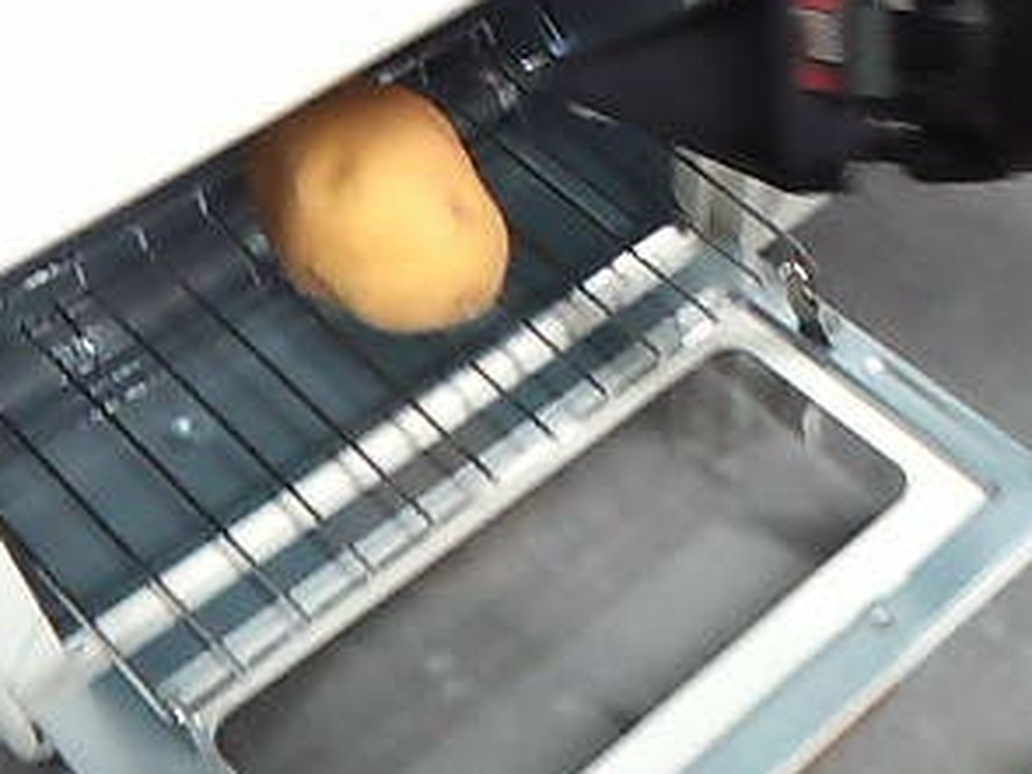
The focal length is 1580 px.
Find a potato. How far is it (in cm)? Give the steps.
Pixel: (383, 222)
Edges: (283, 265), (474, 169)
Size in the image = √((474 - 283)² + (265 - 169)²) = 214 px
True size ≈ 6.3 cm
Distance = focal length · true size / size in the image = 1580 · 6.3 / 214 = 46.5 cm
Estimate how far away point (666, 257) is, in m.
0.574
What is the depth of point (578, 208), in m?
0.595
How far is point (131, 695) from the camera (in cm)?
47.7
